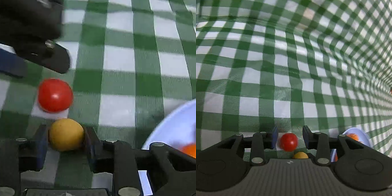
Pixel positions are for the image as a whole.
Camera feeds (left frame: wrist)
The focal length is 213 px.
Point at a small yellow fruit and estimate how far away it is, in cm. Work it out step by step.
Location: (66, 135)
Opposite edges: (66, 118), (66, 151)
Size in pixels = 151 - 118 = 33 px
Actual size ≈ 2.3 cm
Distance = focal length * actual size / size in pixels = 213 * 2.3 / 33 = 14.8 cm
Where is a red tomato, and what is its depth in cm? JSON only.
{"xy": [55, 95], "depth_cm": 18.1}
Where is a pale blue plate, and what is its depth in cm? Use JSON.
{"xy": [182, 123], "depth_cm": 15.8}
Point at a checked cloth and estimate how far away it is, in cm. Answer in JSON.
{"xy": [154, 19], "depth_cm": 25.7}
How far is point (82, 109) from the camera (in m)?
0.195
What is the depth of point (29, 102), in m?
0.199
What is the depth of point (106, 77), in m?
0.211
